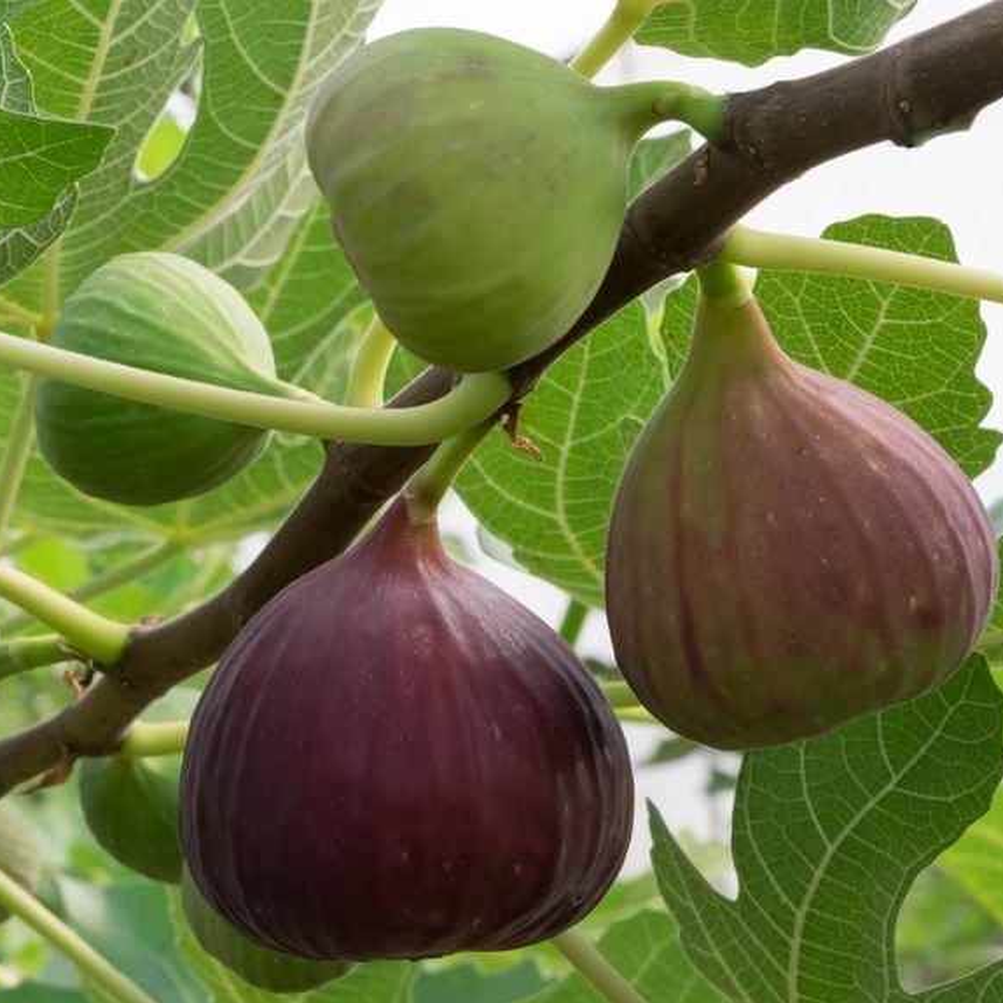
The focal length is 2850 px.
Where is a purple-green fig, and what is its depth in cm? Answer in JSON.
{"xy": [402, 766], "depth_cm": 33.0}
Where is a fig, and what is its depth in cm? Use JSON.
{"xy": [788, 547], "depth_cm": 32.5}
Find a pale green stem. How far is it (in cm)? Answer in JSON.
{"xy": [159, 385], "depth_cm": 34.3}
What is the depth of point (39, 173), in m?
0.348
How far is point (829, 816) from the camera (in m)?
0.414
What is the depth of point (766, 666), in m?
0.325
